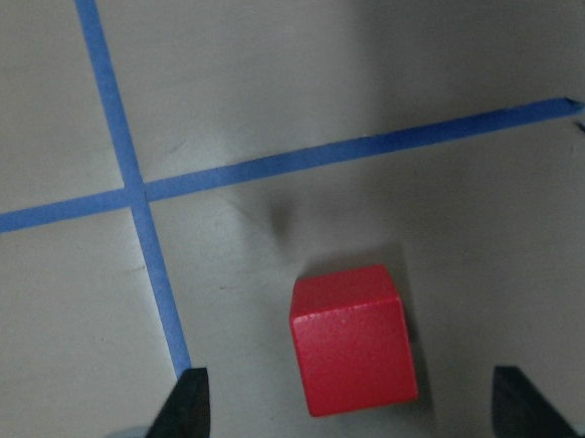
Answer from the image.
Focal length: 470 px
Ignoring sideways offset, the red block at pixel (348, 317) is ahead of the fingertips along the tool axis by 1.5 inches.
